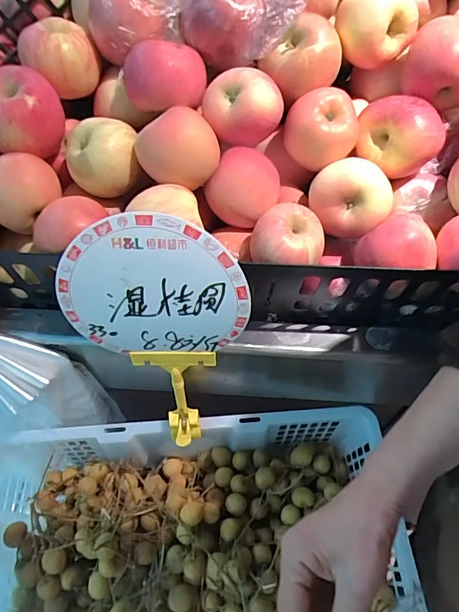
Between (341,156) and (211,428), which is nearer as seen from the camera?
(341,156)

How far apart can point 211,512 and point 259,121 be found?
0.44m

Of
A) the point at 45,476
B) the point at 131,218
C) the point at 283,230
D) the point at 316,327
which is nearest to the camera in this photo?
the point at 131,218

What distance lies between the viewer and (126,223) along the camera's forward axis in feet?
1.15

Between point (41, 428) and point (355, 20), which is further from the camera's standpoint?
point (41, 428)

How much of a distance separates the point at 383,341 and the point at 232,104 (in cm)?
27.8

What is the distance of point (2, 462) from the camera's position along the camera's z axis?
22.02 inches

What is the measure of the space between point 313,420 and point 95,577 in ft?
1.01

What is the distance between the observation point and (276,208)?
15.55 inches

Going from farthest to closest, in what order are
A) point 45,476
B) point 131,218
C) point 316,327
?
1. point 45,476
2. point 316,327
3. point 131,218

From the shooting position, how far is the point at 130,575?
1.694ft

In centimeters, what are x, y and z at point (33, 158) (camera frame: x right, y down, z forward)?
(-18.2, -13.7, 40.4)

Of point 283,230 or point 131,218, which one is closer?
point 131,218

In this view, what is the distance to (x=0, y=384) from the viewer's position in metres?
0.45

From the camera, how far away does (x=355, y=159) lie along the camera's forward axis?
0.41 metres

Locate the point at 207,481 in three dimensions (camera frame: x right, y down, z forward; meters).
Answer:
(-0.030, 0.234, 0.595)

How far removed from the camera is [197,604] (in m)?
0.51

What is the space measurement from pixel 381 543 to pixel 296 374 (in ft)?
0.89

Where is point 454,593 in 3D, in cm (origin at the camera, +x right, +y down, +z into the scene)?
(25.1, 32.1, 50.5)

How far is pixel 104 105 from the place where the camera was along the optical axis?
1.548 feet

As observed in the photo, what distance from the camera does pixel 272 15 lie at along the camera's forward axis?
0.41 metres

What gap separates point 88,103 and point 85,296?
232 millimetres

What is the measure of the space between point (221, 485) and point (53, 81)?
50.4cm
